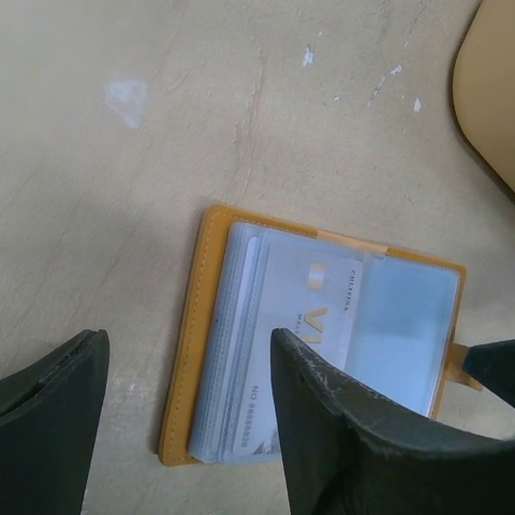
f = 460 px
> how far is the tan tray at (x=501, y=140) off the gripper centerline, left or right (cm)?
15.3 cm to the right
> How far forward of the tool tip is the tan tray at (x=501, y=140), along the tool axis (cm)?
about 11.8 cm
